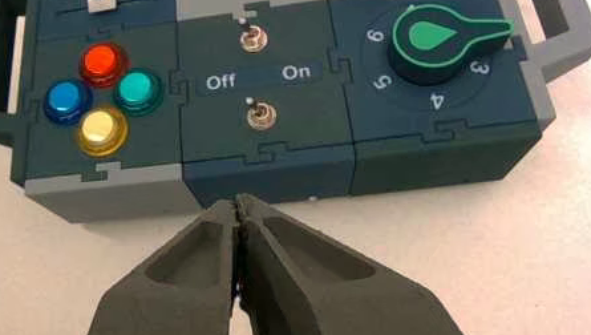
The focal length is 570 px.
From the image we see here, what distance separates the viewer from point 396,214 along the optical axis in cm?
40.8

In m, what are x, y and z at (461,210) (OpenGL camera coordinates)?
(0.109, -0.028, -0.408)

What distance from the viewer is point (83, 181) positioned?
1.094 feet

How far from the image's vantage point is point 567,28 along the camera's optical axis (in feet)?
1.177

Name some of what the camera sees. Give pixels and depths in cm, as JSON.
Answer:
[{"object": "box", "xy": [425, 176], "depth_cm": 37.9}, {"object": "green knob", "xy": [437, 40], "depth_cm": 33.3}]

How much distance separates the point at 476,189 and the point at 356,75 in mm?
126

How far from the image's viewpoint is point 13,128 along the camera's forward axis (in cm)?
34.6

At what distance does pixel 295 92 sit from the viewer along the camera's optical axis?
34.9 cm

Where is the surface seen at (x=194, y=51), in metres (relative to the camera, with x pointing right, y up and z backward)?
(-0.066, 0.076, -0.360)

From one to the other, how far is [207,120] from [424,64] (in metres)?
0.129

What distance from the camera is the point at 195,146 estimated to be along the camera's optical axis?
33.9 cm

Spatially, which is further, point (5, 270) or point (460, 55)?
point (5, 270)

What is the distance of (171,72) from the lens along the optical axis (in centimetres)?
35.5

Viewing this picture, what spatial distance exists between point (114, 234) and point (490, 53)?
0.280 m

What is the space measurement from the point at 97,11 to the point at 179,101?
0.316ft

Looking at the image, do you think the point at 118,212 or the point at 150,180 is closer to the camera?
the point at 150,180

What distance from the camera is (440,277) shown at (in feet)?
1.294
